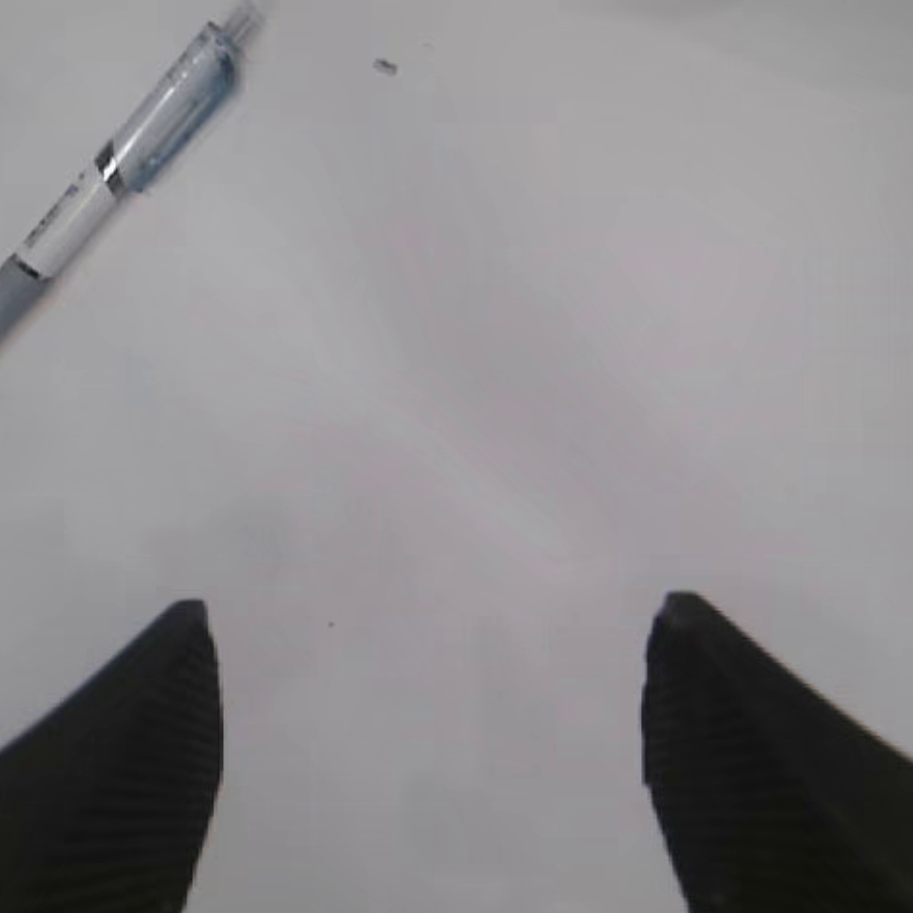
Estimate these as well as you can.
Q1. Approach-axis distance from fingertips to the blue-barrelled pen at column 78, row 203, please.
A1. It's 16.5 cm.

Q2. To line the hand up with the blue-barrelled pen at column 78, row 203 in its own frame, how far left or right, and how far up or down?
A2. Move 9.3 cm to the left and 2.1 cm up.

